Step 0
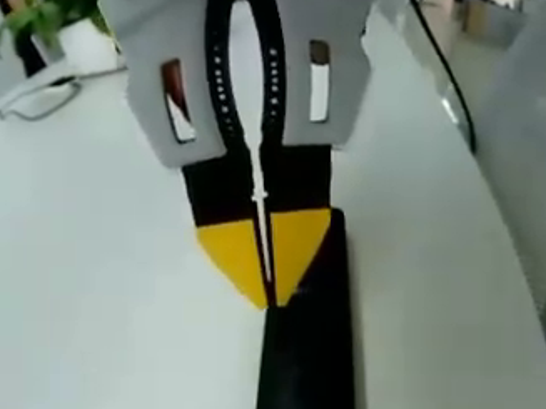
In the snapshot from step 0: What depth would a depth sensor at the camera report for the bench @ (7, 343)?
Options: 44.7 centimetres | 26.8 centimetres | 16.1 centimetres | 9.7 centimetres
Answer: 16.1 centimetres
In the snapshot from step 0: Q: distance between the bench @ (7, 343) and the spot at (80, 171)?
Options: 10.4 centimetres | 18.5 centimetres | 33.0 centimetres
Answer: 18.5 centimetres
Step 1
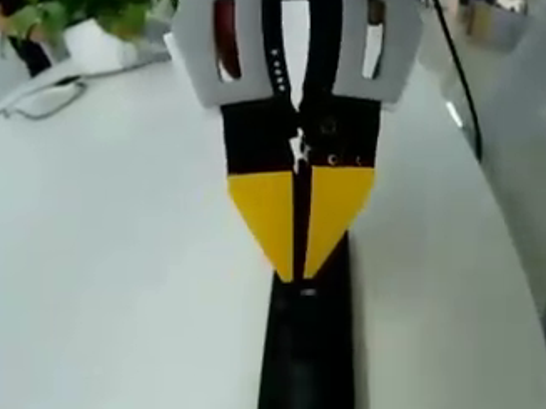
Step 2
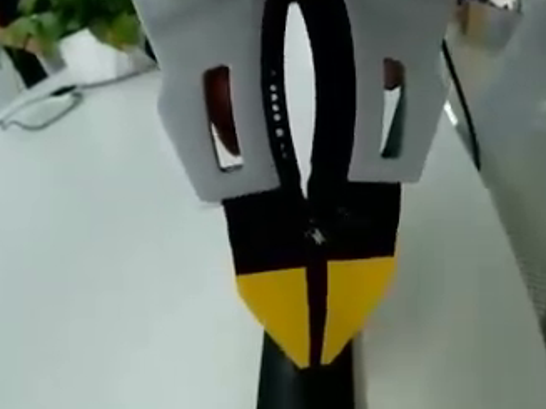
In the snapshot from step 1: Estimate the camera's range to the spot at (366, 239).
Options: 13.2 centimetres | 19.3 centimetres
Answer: 19.3 centimetres
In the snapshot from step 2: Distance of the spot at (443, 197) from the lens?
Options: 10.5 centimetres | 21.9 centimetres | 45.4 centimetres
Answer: 21.9 centimetres
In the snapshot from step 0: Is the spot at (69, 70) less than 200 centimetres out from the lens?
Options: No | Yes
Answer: Yes
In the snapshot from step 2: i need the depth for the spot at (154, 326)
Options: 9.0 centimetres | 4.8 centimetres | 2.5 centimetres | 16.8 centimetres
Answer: 16.8 centimetres
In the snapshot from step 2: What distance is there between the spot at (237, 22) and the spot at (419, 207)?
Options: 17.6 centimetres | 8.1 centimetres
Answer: 17.6 centimetres
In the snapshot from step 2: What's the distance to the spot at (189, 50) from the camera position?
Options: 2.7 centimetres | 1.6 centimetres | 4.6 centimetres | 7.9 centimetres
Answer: 7.9 centimetres
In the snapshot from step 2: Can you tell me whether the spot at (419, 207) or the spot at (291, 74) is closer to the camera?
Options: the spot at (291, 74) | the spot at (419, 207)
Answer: the spot at (419, 207)
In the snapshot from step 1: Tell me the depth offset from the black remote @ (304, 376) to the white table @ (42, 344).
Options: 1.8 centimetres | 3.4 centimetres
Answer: 3.4 centimetres
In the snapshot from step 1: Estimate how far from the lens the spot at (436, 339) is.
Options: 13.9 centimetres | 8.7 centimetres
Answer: 13.9 centimetres
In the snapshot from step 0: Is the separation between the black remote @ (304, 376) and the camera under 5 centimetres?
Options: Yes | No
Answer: No
